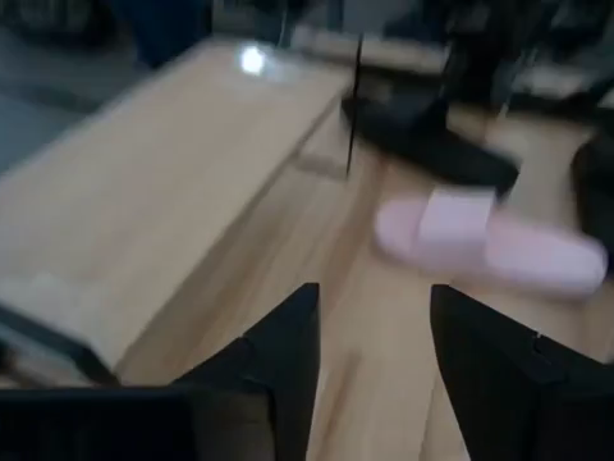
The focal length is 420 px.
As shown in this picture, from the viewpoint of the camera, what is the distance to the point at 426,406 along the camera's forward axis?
0.35 metres

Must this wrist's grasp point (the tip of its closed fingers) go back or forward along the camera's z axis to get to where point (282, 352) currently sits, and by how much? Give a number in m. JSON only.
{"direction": "back", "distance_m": 0.039}

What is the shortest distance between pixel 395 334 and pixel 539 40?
0.39m

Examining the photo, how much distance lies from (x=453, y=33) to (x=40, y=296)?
20.56 inches

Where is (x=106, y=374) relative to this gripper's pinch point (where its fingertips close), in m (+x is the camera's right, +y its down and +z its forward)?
(-0.130, 0.061, 0.131)

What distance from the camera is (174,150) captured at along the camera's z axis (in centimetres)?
37.8

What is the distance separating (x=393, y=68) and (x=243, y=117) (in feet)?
1.54

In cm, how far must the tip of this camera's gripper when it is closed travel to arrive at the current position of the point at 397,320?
32.1

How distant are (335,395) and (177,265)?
0.598 ft

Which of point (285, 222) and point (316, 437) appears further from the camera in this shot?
point (285, 222)

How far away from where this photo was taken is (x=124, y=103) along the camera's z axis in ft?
1.42

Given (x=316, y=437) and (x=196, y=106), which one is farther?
(x=196, y=106)

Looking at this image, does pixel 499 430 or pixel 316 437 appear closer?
pixel 499 430

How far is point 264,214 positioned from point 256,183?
185mm

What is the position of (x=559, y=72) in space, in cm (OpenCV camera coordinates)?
(48.4, -30.4, 75.5)

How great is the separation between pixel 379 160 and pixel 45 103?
2274 millimetres

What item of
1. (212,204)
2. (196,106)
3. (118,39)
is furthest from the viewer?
(118,39)

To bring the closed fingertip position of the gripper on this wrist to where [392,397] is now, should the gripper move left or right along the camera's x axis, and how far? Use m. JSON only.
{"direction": "right", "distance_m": 0.056}

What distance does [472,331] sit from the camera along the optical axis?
0.08 metres

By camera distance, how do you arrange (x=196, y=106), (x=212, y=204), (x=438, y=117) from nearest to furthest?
1. (x=212, y=204)
2. (x=196, y=106)
3. (x=438, y=117)

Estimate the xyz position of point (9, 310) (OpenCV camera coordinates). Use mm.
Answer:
(-181, 49, 265)

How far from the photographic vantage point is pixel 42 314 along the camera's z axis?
263 mm

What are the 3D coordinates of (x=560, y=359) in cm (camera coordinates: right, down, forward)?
(4.1, 2.1, 6.3)

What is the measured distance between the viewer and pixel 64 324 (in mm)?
257

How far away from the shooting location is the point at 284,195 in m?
0.55

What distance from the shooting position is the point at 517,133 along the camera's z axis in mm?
660

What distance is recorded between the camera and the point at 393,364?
380 mm
